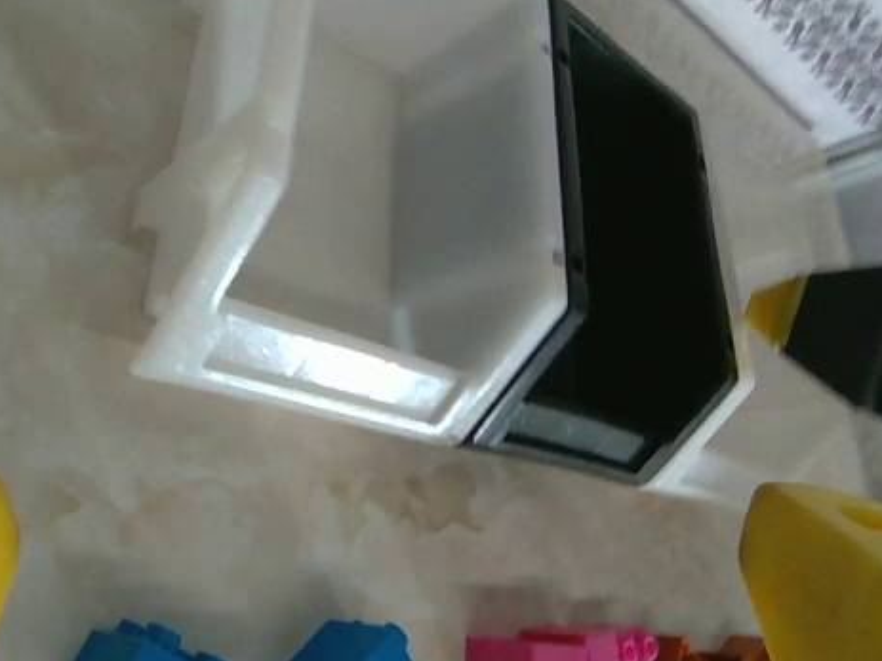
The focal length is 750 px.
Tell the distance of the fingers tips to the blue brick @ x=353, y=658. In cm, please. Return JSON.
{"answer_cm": 14.8}
